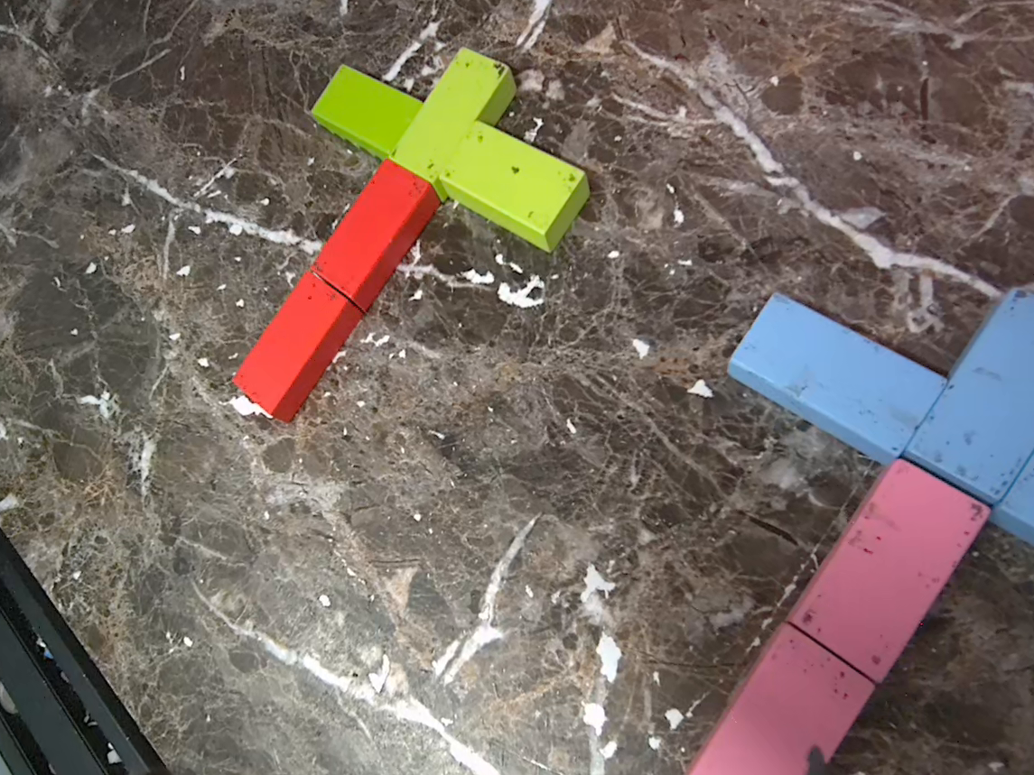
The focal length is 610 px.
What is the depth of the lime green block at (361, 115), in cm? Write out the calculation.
Real span ≈ 3.1 cm
Edges: (348, 140), (380, 82)
Apparent span = √((380 - 348)² + (140 - 82)²) = 66 px
Depth = focal length × real span / apparent span = 610 × 3.1 / 66 = 28.7 cm
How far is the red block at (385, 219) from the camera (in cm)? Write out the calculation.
Real span ≈ 6.1 cm
Edges: (338, 290), (416, 175)
Apparent span = √((416 - 338)² + (290 - 175)²) = 139 px
Depth = focal length × real span / apparent span = 610 × 6.1 / 139 = 26.8 cm
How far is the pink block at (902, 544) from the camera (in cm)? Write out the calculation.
Real span ≈ 6.0 cm
Edges: (833, 652), (943, 482)
Apparent span = √((943 - 833)² + (652 - 482)²) = 202 px
Depth = focal length × real span / apparent span = 610 × 6.0 / 202 = 18.1 cm
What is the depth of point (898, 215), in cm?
22.4
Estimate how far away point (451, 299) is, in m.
0.275
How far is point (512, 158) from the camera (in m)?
0.263
